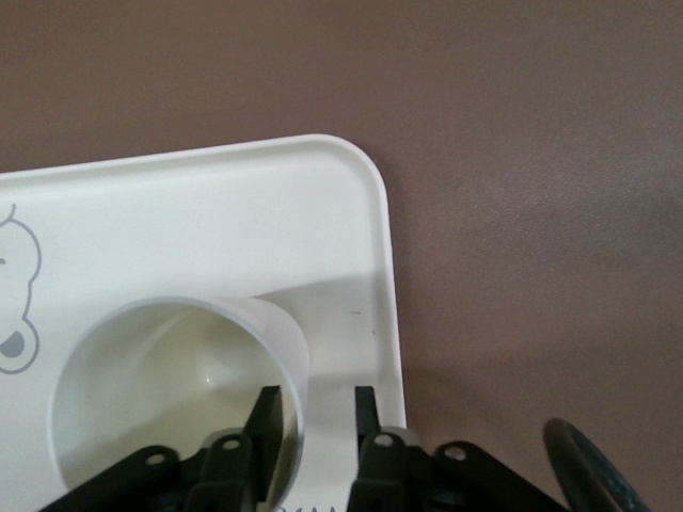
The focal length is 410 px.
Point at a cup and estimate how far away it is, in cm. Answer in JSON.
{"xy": [172, 370], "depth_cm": 18.5}
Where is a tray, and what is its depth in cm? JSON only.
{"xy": [279, 221], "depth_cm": 20.0}
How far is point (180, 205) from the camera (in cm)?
20.8
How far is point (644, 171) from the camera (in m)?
0.18
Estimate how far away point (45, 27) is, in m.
0.22
